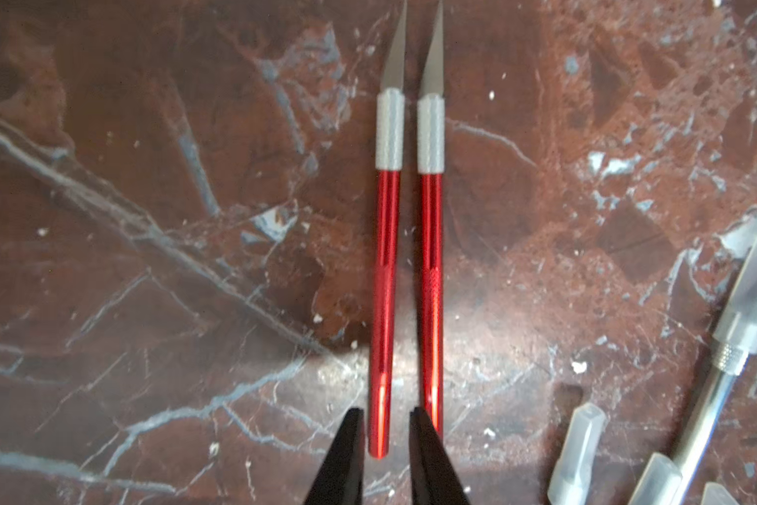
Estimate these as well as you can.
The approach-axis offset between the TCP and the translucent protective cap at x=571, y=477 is 1.1 centimetres.
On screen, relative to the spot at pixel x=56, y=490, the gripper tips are higher.
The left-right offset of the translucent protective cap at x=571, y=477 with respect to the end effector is 7.0 centimetres to the right.
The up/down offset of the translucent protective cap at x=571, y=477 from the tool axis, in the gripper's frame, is 4.5 centimetres down.
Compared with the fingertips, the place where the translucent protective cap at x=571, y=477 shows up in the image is lower.
